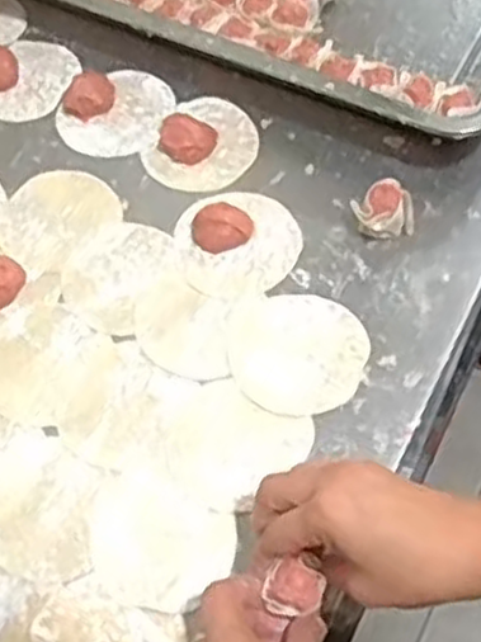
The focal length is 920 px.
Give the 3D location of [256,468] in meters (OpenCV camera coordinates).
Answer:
(0.010, 0.085, 0.539)

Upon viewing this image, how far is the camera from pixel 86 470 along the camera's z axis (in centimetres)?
54.8

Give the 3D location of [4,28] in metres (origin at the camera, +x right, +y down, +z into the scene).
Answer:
(-0.188, -0.234, 0.725)

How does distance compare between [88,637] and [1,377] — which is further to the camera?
[1,377]

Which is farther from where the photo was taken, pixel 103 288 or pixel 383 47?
pixel 383 47

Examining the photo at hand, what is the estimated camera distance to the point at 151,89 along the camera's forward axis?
0.681 m

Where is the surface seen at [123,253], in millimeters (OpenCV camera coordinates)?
(-78, -46, 614)

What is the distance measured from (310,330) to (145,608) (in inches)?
7.47

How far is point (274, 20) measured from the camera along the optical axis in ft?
2.182

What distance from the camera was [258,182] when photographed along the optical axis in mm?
632

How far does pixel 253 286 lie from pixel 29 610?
232 millimetres

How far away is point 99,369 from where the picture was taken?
0.577 metres

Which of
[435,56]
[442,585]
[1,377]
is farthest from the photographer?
[435,56]

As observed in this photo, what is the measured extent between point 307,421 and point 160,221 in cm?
17.6

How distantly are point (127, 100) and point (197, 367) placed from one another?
8.99 inches

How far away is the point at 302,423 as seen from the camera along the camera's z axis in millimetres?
550

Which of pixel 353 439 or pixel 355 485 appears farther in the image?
pixel 353 439

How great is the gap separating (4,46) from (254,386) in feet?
1.136

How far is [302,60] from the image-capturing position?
25.44 inches

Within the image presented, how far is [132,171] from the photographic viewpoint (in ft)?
2.119

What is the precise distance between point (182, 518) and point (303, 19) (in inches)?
14.76

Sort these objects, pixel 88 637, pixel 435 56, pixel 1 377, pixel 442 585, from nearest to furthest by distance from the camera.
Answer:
pixel 442 585 < pixel 88 637 < pixel 1 377 < pixel 435 56

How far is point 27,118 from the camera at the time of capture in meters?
0.682
